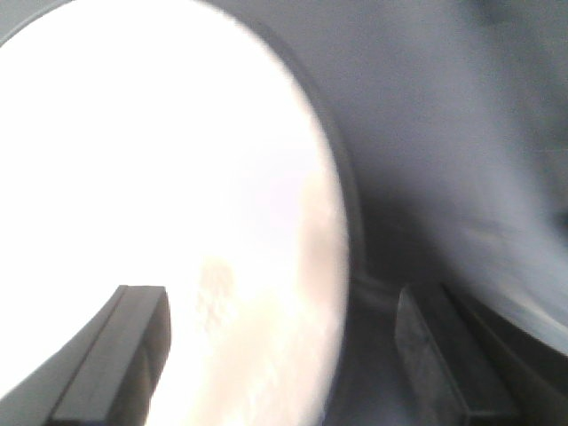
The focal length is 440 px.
i need the depth for the point at x=247, y=29
In centimeters, please.
Answer: 19.6 centimetres
Based on this photo, what's the distance between the point at x=514, y=254 and the point at x=191, y=190? In centimeters, please.
Answer: 12.2 centimetres
Range to the point at x=191, y=190? In centimeters, please.
Answer: 18.0 centimetres
Can you tell how much farther the camera is from the point at x=514, y=254 than from the point at x=463, y=401? In centimeters, please.
Answer: 7.8 centimetres
Depth to the point at x=476, y=35, please. In centimeters, please.
Answer: 16.0 centimetres
At what distance from the camera does the point at x=147, y=19 appear? In centimeters, please.
Answer: 17.5 centimetres
